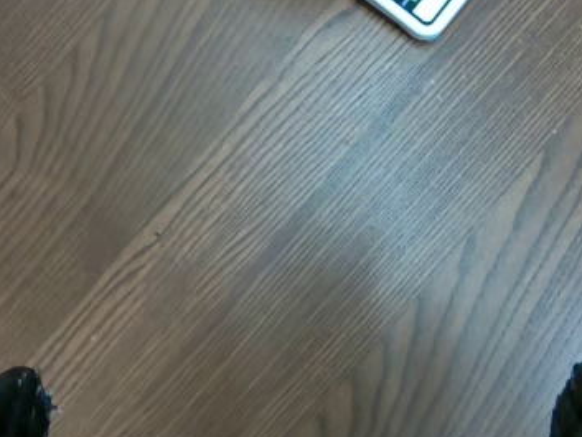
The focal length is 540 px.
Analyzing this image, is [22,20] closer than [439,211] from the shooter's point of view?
No

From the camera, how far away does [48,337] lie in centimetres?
35.8

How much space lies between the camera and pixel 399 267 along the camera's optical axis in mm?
332

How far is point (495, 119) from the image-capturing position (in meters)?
0.329

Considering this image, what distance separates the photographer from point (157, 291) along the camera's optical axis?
351 mm

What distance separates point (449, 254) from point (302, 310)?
97 mm

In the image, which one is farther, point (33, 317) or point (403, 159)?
point (33, 317)

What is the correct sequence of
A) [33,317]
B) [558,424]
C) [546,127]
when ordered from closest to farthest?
[558,424]
[546,127]
[33,317]

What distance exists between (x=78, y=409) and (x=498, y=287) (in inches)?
10.96

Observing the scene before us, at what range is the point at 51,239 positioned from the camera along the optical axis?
0.362 metres

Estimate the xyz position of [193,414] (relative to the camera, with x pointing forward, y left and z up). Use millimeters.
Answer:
(343, 61, -124)

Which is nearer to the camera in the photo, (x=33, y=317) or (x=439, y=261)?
(x=439, y=261)

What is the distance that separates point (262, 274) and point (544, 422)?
191 mm

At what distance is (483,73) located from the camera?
13.06 inches

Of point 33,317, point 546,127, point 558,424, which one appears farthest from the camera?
point 33,317

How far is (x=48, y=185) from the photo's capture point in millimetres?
364

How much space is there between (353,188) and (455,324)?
104mm

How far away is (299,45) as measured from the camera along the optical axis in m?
0.348

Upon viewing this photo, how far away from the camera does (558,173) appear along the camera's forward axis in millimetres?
323

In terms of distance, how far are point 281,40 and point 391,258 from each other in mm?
158

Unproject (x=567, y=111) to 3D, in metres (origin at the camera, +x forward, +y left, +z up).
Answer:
(0.324, -0.172, 0.066)

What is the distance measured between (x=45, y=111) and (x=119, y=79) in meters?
0.056

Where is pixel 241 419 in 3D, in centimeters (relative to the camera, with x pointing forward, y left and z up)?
(33.9, 3.1, -12.6)
